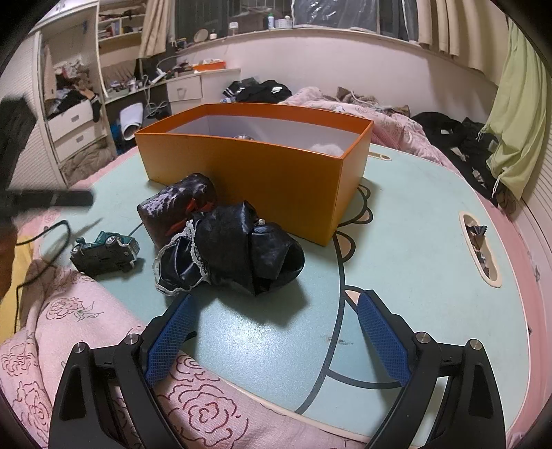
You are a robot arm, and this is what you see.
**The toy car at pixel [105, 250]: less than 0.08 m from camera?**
nope

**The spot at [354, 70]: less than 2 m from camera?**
yep

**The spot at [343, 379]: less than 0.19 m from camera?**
yep

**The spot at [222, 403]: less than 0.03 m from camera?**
nope

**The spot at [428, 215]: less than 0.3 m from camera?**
yep

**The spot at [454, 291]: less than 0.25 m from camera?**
yep

